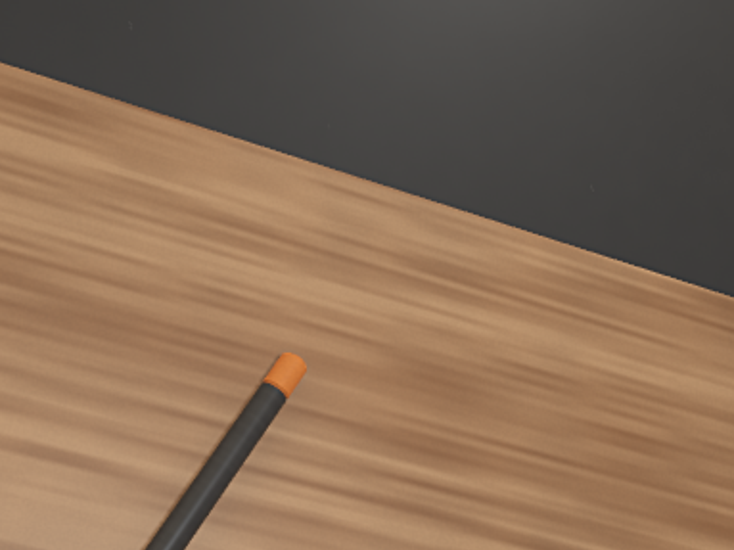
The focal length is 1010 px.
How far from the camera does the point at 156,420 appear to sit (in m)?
0.255

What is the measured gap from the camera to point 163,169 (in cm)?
28.0

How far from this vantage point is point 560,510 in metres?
0.288

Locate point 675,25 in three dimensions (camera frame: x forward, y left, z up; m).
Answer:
(0.371, -0.107, 0.087)

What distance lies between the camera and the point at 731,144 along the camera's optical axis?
0.361 metres

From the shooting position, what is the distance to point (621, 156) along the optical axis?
0.342m

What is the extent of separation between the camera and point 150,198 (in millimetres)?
276

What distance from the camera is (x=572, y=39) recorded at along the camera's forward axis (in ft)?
1.156

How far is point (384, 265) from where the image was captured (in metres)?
0.295

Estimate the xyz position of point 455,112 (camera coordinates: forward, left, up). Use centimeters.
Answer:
(32.5, -2.7, 5.1)
